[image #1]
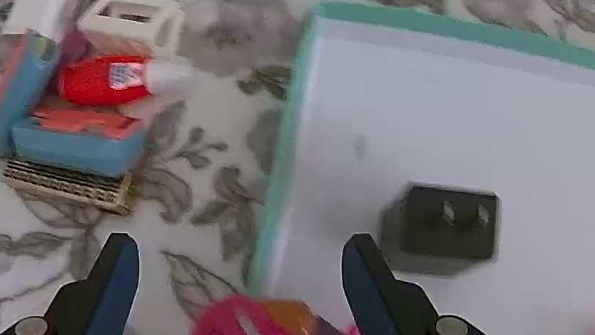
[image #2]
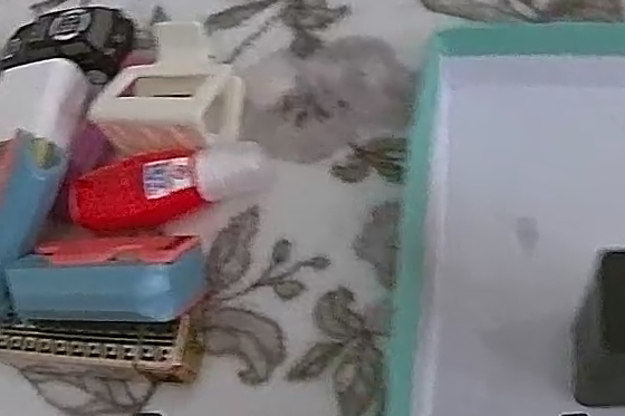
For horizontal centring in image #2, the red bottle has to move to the right.
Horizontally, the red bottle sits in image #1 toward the left.
